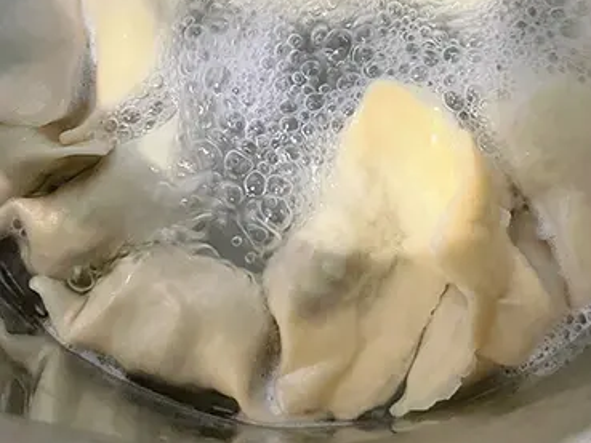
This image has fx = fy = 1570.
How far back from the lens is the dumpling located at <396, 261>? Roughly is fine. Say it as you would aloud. Forty centimetres
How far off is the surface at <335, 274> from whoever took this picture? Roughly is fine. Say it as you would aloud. Forty centimetres
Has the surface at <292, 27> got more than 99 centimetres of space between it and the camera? No
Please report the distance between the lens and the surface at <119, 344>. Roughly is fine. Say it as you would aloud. Thirty-nine centimetres
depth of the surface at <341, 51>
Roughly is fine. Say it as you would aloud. Forty-four centimetres
